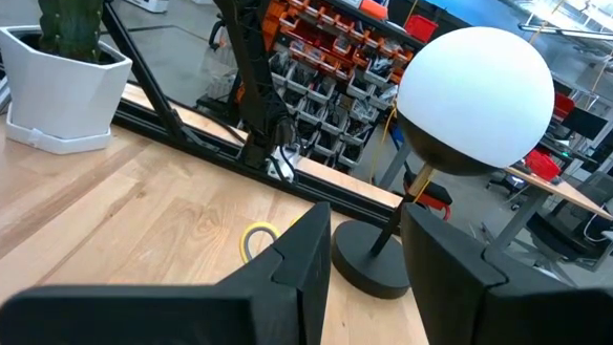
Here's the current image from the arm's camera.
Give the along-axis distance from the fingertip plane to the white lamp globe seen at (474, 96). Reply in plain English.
The white lamp globe seen at (474, 96): 30.3 cm.
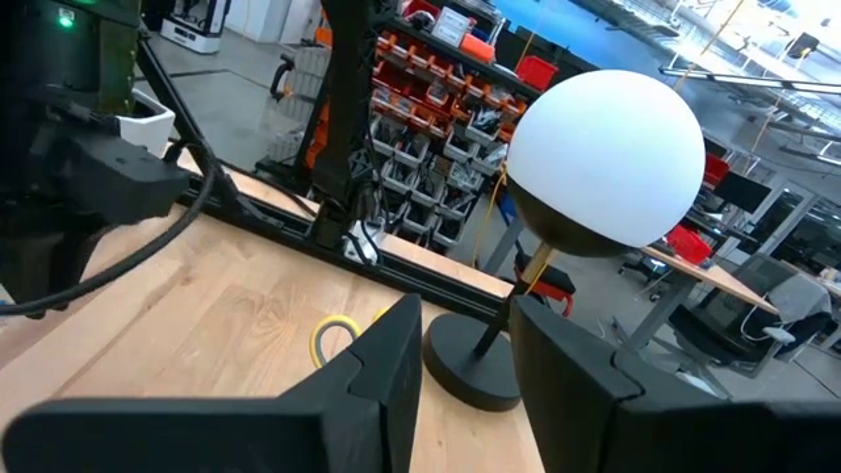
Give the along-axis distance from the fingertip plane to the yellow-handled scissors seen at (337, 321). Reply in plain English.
The yellow-handled scissors seen at (337, 321): 36.5 cm.
